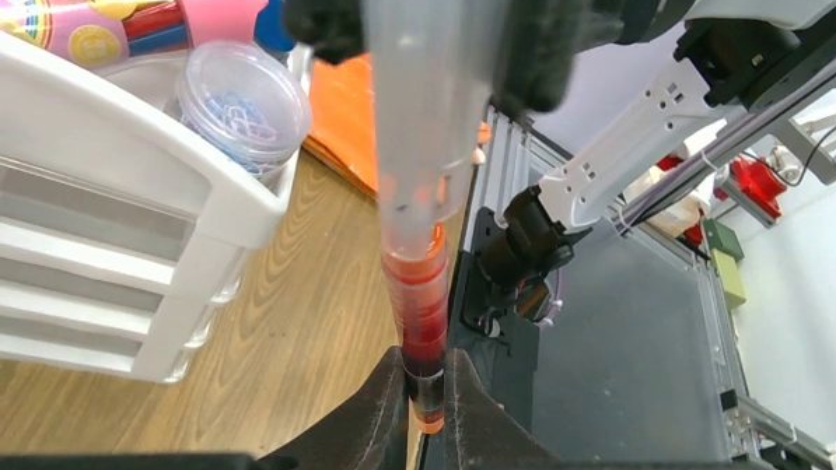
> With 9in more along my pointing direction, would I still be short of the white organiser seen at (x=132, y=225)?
no
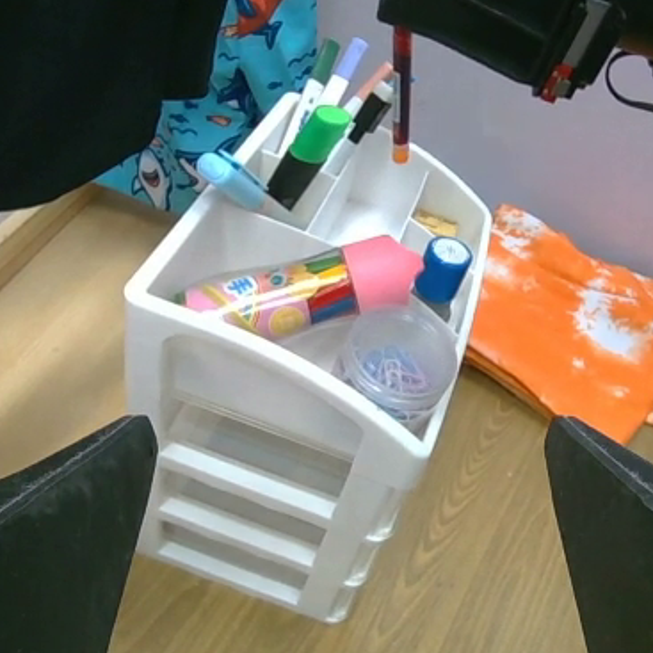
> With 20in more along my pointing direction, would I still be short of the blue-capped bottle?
no
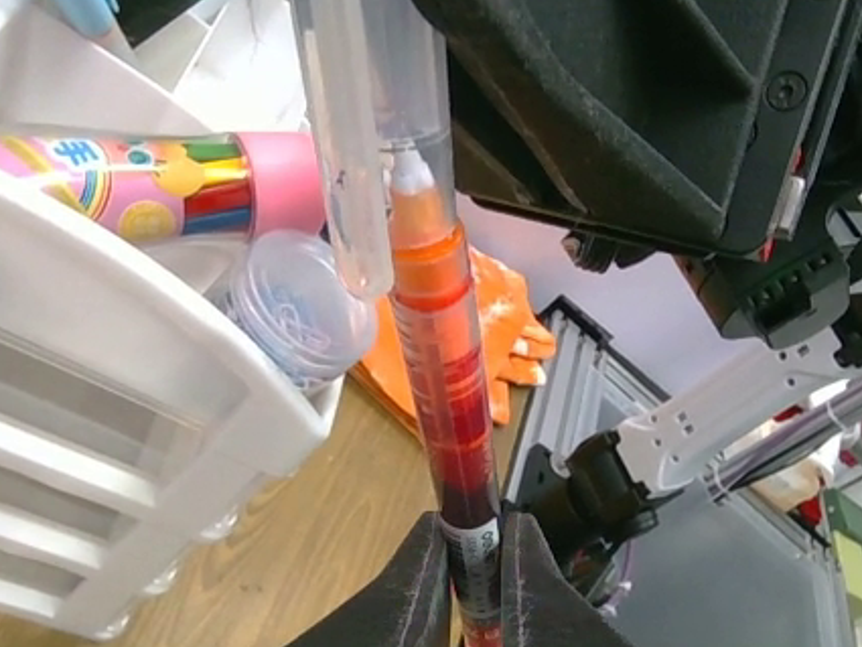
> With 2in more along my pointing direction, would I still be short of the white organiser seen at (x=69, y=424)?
yes
